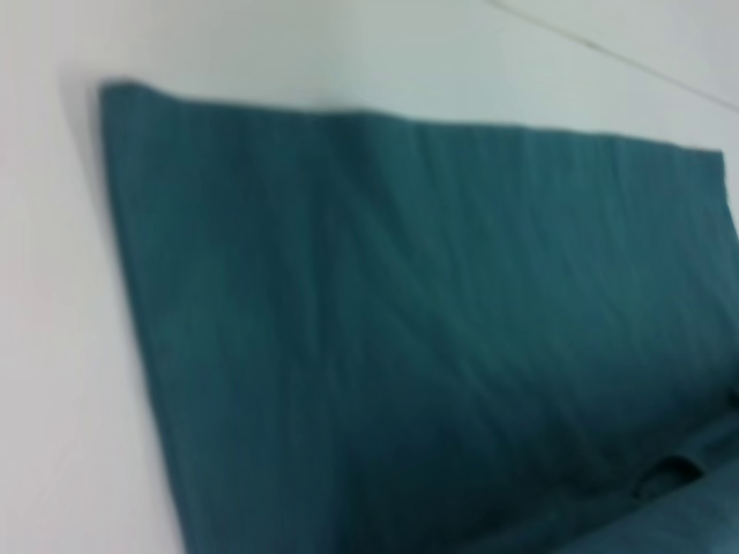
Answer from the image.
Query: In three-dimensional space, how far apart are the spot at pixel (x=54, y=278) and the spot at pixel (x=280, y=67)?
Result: 15 centimetres
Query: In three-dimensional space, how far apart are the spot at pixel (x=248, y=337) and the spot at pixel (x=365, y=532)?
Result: 10 centimetres
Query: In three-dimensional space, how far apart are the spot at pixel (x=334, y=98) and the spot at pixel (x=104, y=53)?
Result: 11 centimetres
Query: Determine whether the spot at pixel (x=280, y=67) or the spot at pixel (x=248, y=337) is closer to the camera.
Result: the spot at pixel (x=248, y=337)
